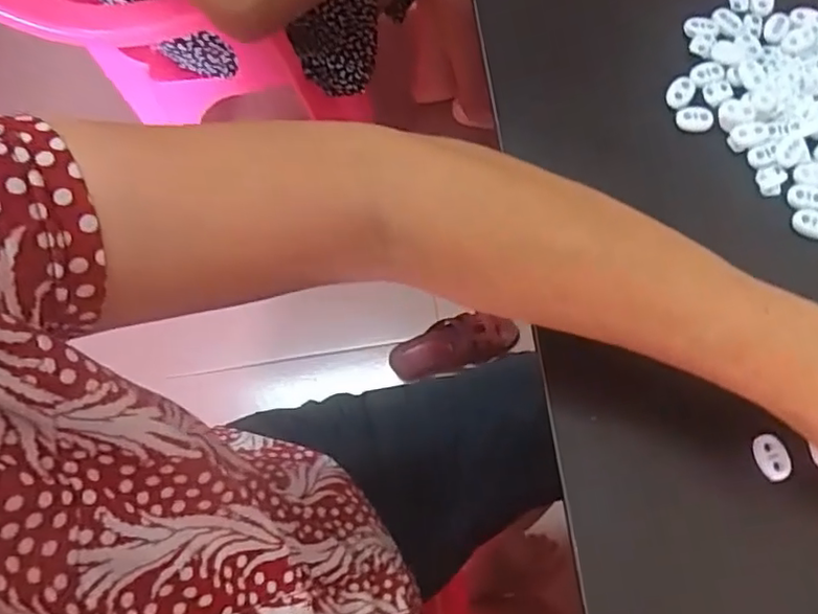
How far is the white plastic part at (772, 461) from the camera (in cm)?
32.5
